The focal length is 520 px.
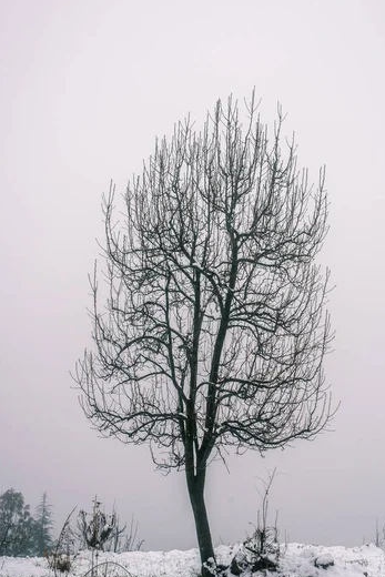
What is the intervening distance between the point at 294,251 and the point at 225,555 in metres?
7.95

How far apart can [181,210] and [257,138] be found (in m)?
2.58

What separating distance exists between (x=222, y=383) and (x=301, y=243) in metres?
3.71

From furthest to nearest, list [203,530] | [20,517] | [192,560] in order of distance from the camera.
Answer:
1. [20,517]
2. [192,560]
3. [203,530]

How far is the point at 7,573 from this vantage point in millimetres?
12334

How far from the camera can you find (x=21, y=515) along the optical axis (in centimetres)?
4965

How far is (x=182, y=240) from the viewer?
11.8m

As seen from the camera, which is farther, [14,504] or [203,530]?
[14,504]

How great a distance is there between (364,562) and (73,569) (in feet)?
25.6

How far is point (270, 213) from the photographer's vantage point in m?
11.8

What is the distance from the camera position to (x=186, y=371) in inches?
478

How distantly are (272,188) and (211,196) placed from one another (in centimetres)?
145

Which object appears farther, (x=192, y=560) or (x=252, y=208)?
(x=192, y=560)

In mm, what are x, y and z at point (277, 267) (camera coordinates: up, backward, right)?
(484, -12261, 2006)

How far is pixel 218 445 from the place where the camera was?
11858 mm

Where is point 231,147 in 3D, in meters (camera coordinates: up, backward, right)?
(3.22, -11.98, 0.89)

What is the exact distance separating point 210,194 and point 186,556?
38.8 ft

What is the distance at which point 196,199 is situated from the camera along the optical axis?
40.7ft

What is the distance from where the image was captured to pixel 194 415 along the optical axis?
11.7 metres

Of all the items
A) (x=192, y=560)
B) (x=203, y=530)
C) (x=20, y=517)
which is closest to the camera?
(x=203, y=530)

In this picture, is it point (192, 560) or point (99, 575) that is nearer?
point (99, 575)

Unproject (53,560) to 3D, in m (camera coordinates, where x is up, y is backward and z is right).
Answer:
(-7.04, -13.43, -3.58)

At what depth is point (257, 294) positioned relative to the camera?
12487mm
